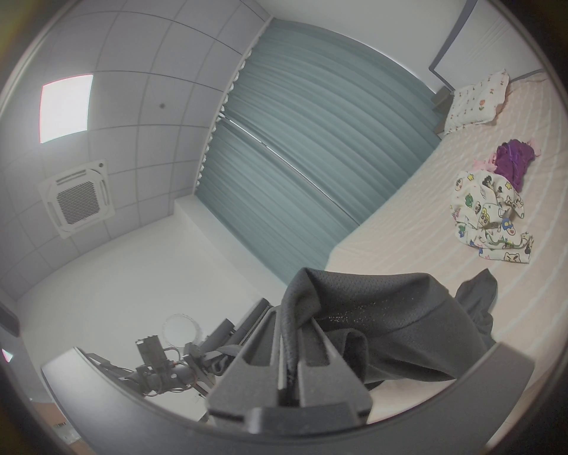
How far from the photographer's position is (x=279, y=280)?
2.637 m

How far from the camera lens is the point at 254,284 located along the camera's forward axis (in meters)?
2.337

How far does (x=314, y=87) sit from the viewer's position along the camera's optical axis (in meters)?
1.305

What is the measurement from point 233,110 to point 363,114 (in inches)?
67.94

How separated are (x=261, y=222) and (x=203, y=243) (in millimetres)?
1104

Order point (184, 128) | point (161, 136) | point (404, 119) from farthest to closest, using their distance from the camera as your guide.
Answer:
point (184, 128) > point (161, 136) > point (404, 119)

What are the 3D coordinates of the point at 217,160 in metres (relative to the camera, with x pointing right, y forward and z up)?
(-1.085, 2.286, 1.104)

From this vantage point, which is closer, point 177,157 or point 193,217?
point 177,157

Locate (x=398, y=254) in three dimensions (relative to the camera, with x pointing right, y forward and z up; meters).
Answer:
(0.511, 0.576, -0.115)

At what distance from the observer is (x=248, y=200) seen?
2.302 meters

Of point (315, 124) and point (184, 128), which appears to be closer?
point (315, 124)

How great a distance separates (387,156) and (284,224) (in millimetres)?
1531

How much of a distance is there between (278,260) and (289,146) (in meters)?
1.720

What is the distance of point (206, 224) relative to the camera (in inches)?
100.85

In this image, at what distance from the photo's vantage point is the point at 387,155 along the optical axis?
129.3cm

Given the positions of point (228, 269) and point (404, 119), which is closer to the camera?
point (404, 119)

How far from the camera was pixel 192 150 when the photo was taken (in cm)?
209.7

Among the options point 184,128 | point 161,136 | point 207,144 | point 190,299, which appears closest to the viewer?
point 161,136

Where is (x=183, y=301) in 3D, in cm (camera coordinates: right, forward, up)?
(-145.6, 186.0, -106.7)

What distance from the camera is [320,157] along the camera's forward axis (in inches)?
63.54

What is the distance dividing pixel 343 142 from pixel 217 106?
1909 mm

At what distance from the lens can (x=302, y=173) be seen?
177.8 cm

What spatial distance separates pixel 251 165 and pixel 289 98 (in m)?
1.002
